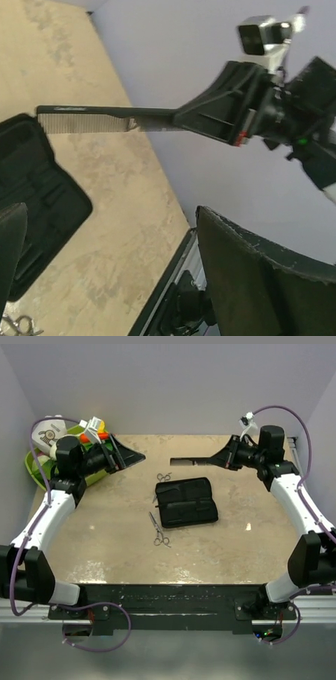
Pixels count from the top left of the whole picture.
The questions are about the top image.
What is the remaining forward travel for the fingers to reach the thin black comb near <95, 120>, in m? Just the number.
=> 0.156
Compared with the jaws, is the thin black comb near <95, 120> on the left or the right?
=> left
